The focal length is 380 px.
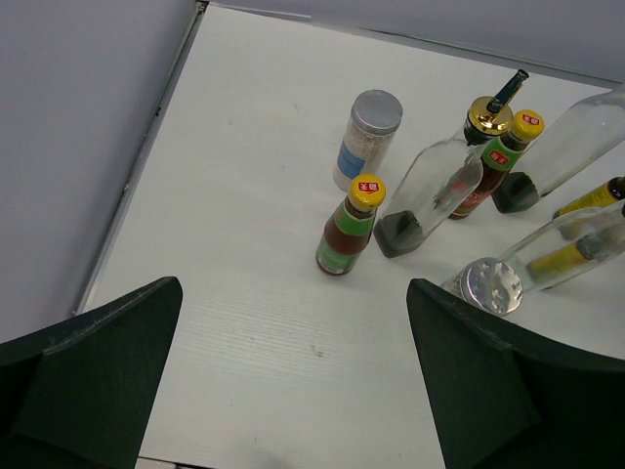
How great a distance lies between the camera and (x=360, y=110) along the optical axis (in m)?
0.423

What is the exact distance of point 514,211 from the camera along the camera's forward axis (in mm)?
562

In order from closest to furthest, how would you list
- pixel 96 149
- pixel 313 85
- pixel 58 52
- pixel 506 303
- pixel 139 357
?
pixel 139 357
pixel 506 303
pixel 58 52
pixel 96 149
pixel 313 85

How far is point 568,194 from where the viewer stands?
1.934ft

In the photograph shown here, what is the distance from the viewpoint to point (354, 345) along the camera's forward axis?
0.469m

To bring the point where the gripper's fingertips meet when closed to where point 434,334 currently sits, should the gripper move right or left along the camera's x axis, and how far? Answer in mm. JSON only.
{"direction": "right", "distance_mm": 45}

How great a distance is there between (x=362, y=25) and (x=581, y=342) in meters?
0.626

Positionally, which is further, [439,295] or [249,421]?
[249,421]

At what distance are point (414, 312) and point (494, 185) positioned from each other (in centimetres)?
38.6

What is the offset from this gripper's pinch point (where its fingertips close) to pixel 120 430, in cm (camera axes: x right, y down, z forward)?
(-4.5, 3.4, -4.8)

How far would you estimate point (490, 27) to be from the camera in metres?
0.667

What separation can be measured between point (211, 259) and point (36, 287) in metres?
0.195

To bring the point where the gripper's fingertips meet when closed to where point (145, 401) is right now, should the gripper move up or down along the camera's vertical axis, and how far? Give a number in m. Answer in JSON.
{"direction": "down", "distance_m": 0.032}

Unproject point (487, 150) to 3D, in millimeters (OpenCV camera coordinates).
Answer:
(205, -103, 435)

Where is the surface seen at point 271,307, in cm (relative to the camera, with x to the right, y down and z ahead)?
(-4.6, 8.3, 47.8)

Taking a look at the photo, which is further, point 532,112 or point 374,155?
point 374,155

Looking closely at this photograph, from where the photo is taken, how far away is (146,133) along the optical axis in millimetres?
584

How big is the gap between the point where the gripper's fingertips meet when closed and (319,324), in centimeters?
33.8

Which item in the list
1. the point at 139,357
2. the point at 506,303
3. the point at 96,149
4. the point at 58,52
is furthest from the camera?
the point at 96,149

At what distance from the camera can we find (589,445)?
0.192ft

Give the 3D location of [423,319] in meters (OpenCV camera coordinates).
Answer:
(0.039, 0.027, 0.130)

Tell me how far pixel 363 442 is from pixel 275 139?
424 mm

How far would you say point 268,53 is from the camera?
2.113ft

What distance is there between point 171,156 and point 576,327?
0.607 m

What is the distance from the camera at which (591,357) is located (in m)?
0.072

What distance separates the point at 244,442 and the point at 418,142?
48.5 centimetres

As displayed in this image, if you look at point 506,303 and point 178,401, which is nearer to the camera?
point 506,303
